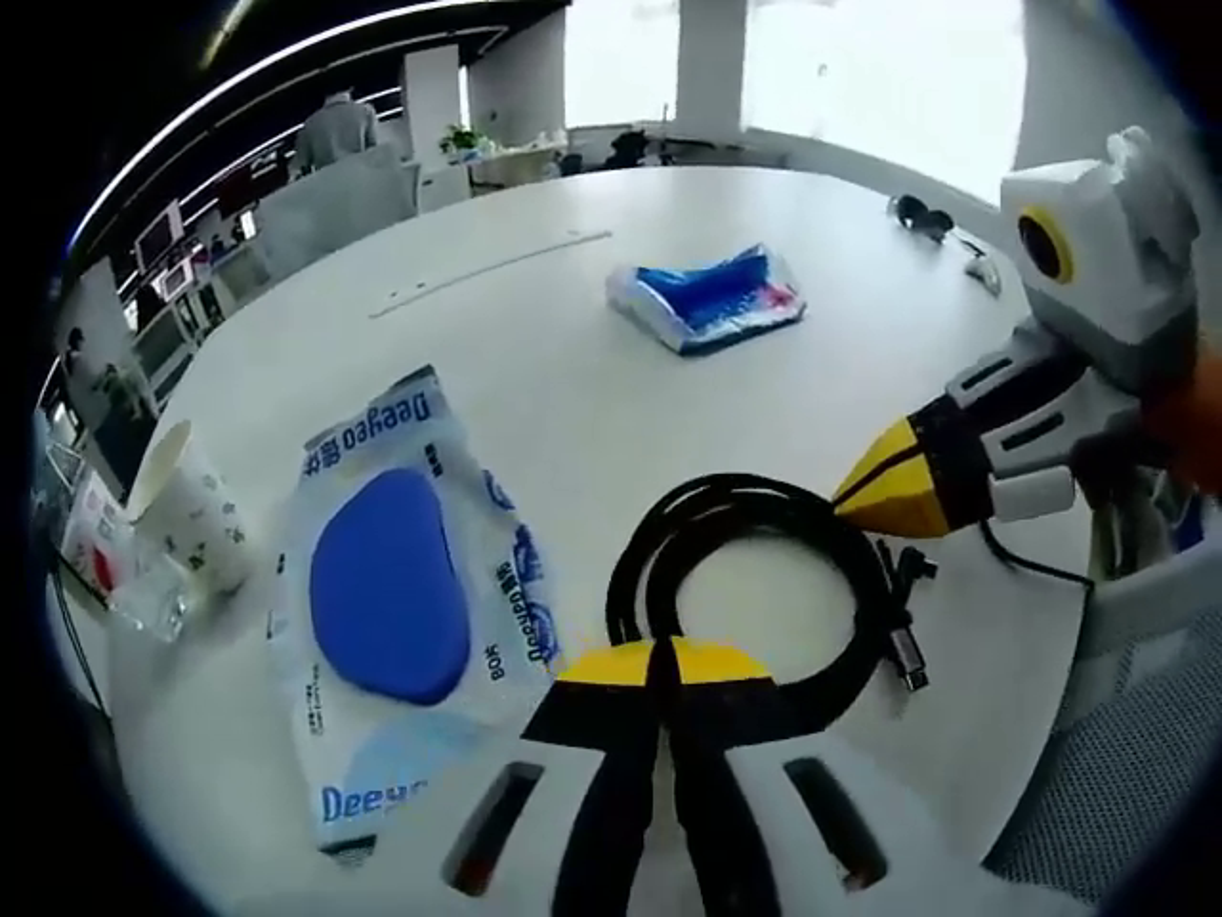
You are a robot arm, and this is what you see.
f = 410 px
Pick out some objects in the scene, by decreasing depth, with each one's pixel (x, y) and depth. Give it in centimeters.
1. black sunglasses: [911, 213], 68.5 cm
2. blue white plastic package: [751, 293], 29.2 cm
3. coiled black cable: [697, 516], 16.2 cm
4. blue white plastic package: [361, 755], 8.6 cm

